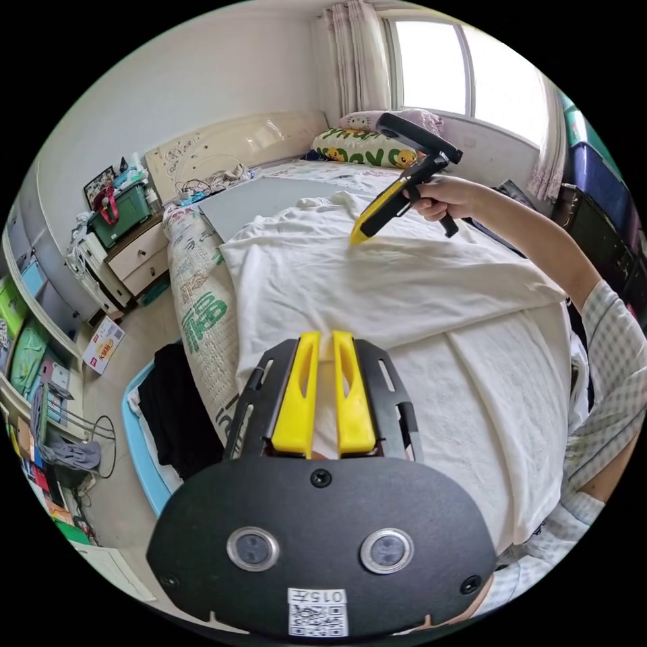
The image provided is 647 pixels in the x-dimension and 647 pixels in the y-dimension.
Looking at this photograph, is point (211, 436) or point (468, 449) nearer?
point (468, 449)

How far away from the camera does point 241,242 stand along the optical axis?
1.334 ft

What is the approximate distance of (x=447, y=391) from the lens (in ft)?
0.600

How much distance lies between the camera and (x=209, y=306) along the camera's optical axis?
339 millimetres

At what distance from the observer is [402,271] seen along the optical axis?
29.3cm

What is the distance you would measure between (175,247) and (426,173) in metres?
0.927

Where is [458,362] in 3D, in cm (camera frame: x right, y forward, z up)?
(16.6, 20.0, -4.0)

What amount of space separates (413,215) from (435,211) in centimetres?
24.5

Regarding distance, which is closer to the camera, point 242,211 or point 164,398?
point 164,398

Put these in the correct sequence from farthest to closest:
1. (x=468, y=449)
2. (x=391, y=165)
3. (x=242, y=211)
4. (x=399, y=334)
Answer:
1. (x=391, y=165)
2. (x=242, y=211)
3. (x=399, y=334)
4. (x=468, y=449)

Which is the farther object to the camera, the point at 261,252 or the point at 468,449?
the point at 261,252

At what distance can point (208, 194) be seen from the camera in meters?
1.171

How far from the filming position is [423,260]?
30.4 centimetres

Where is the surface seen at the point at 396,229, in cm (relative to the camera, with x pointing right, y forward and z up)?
(16.9, 39.5, 23.9)

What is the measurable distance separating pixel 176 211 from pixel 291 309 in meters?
1.581

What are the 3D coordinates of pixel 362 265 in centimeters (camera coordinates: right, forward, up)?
(6.5, 31.5, 11.2)

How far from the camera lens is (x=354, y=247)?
1.155 feet

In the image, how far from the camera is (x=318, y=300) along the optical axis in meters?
0.278

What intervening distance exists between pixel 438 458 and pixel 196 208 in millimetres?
1633

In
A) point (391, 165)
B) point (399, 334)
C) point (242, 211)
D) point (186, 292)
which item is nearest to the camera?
point (399, 334)

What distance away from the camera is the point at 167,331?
1126 millimetres

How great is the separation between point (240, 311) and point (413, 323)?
9.91 inches

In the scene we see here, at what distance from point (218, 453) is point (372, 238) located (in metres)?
0.645
